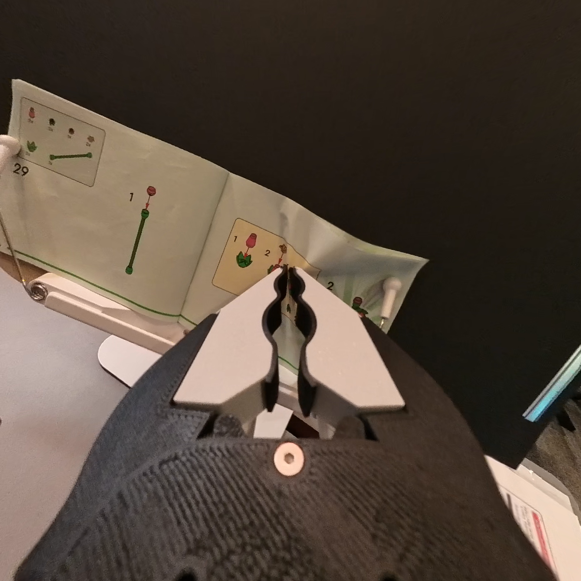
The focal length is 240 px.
Q1. Can you tell how far the white stand at x=126, y=317 is from the camera? In millimetres, please. Number only.
A1. 151

Q2. What depth does the camera see the open instruction booklet at x=141, y=204 at? In millimetres, please. Number only.
A2. 145

Q3. For this image, determine the depth of point x=566, y=536. In millimetres, please. Number only.
A3. 290

Q4. Is point x=415, y=163 in front of point x=408, y=362, as seen from the camera?
A4. No.

Q5. Can you tell how much farther the camera is from point x=284, y=129 than from point x=367, y=532? In millimetres, please. Number only.
A5. 92

Q6. What's the z-distance of point x=444, y=323 from the camera? In millimetres, please. Number only.
A6. 149

Q7. What's the z-distance of point x=258, y=156 from the camera? In millimetres, please. Number only.
A7. 137

